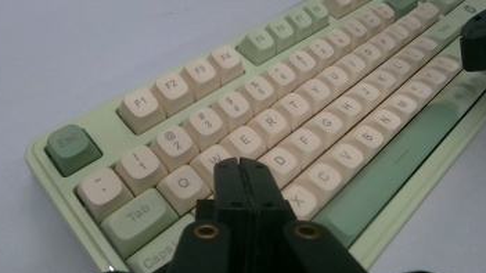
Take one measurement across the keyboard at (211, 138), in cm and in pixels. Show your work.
True size ~ 24.6 cm
Opposite edges: (27, 147), (478, 127)
Size in pixels = sqrt((478 - 27)**2 + (147 - 127)**2) = 451 px
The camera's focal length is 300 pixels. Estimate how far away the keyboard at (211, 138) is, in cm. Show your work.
Depth = focal length * true size / size in pixels = 300 * 24.6 / 451 = 16.4 cm
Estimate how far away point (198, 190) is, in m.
0.130
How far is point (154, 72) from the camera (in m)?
0.215
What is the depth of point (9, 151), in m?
0.172
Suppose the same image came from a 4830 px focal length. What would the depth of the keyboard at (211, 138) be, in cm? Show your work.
Depth = focal length * true size / size in pixels = 4830 * 24.6 / 451 = 263.5 cm
